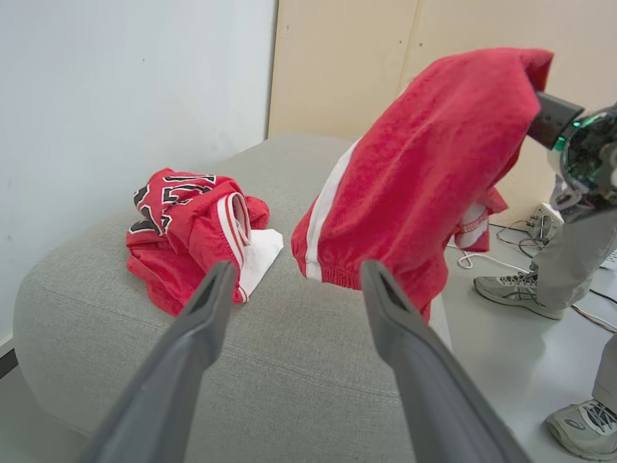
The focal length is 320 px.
Operator: Seen from the camera, which is farther off, point <539, 307> or the seat at <296, 373>? Answer in JSON.
Robot: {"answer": "point <539, 307>"}
Operator: Please determine whether point <60, 141> is closer to the camera than the jersey at <186, 232>. Answer in JSON.
Robot: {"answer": false}
Operator: Less than 60 centimeters between the lens and point <599, 294>? Answer in JSON.
Robot: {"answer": false}
Operator: What's the depth of point <32, 58> in this frame (cm)? Answer in JSON.
Robot: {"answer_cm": 49.3}
Operator: Range to point <317, 29> (cm)? Answer in JSON.
Robot: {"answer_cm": 125.2}
Operator: Determine whether point <216, 227> is located at a distance greater than 60 centimeters from the camera. Answer in JSON.
Robot: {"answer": false}
Operator: What distance is point <225, 74> from the camera at (cm)? Answer in JSON.
Robot: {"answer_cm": 109.4}
